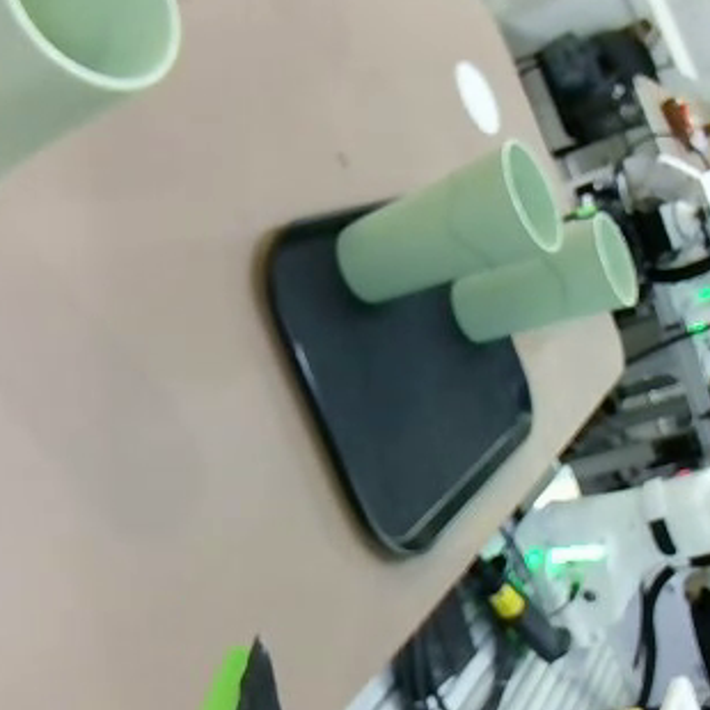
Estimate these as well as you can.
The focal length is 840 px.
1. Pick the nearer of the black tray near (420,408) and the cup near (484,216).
The cup
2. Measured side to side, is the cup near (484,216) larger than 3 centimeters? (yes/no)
Yes
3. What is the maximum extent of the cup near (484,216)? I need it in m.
0.173 meters
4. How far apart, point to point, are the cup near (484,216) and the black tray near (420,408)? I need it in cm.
19.3 centimeters
